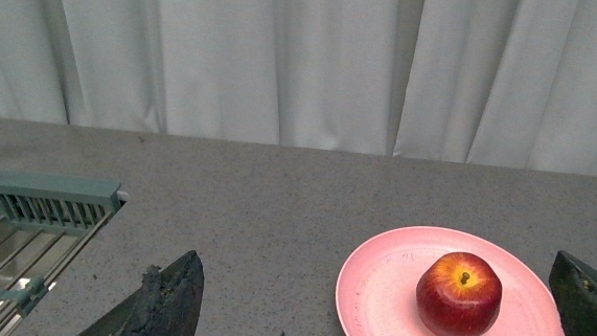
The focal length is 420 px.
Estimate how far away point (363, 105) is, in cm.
69.0
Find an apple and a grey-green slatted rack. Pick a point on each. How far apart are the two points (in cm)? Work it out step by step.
Apple: at (458, 292), depth ≈ 37.6 cm
Grey-green slatted rack: at (52, 214), depth ≈ 63.3 cm
Gap across the image ≈ 54.6 cm
Depth gap = 63.3 − 37.6 = 25.7 cm
Straight-line distance = √(gap across the image² + depth gap²) = √(54.6² + 25.7²) = 60.3 cm
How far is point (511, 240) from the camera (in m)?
0.56
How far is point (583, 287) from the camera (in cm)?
8.7
